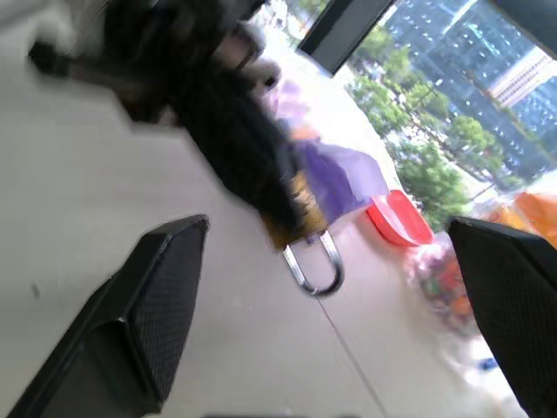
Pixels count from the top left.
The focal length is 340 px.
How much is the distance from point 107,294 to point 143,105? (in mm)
107 mm.
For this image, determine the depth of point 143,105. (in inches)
5.8 in.
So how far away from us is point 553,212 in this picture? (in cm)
33.1 cm.
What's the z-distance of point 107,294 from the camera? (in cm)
6.2 cm.
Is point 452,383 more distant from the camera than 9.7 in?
Yes.
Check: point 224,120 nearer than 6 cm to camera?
No.
